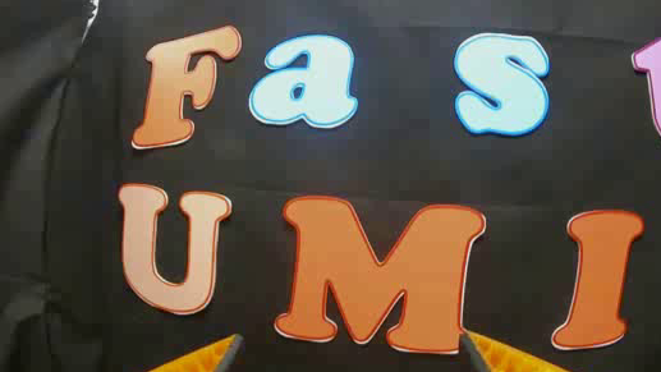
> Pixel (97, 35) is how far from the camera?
0.951 metres
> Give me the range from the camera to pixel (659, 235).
0.577 metres
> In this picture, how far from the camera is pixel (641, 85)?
0.620 metres
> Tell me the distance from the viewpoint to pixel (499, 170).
0.668 metres
